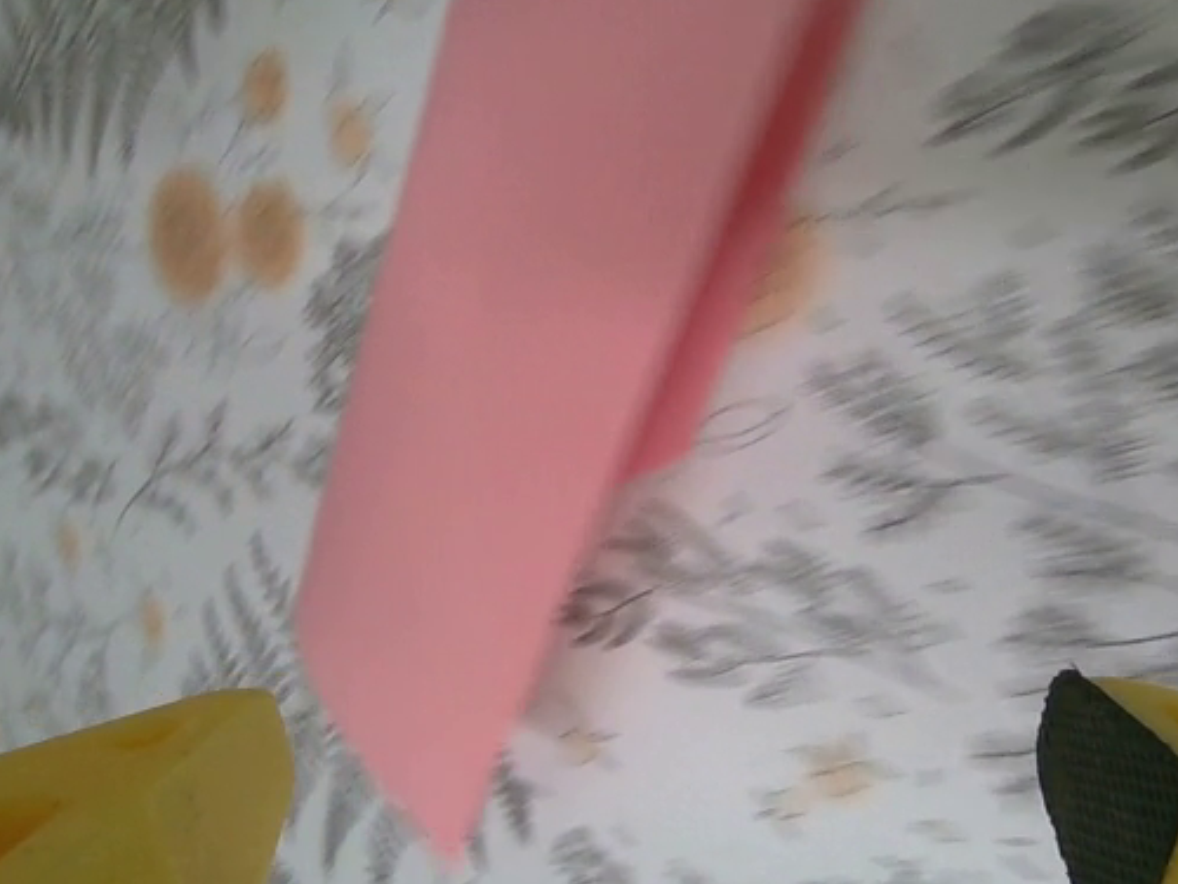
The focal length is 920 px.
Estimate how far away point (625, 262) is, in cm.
18.8
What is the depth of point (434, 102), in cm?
20.3
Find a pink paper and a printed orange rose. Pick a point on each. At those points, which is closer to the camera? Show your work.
Pink paper: pixel (639, 57), depth ≈ 16.7 cm
Printed orange rose: pixel (189, 246), depth ≈ 27.5 cm
Depths: 16.7 < 27.5
Closer: pink paper
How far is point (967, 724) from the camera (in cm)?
15.8
